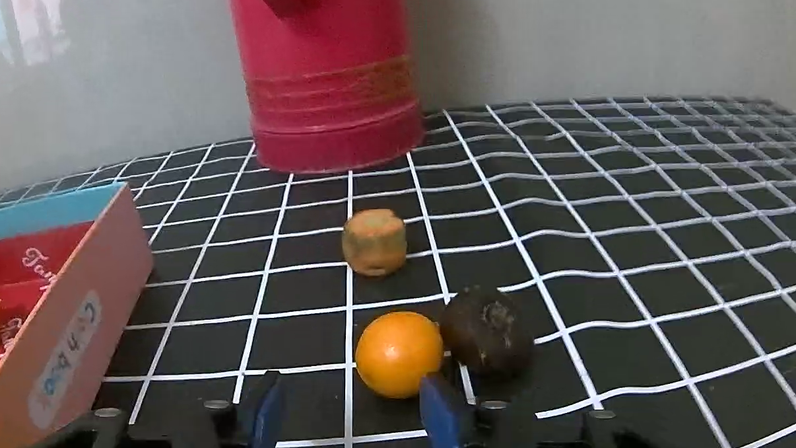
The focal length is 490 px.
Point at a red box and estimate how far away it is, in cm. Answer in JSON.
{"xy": [90, 310], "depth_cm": 20.3}
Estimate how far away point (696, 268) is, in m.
0.215
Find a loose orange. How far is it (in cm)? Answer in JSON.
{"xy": [398, 353], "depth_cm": 16.8}
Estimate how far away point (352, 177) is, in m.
0.359
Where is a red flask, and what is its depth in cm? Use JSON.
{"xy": [321, 6], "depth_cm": 30.6}
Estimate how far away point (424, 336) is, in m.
0.172
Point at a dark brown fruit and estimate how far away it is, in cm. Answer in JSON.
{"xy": [489, 340], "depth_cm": 17.2}
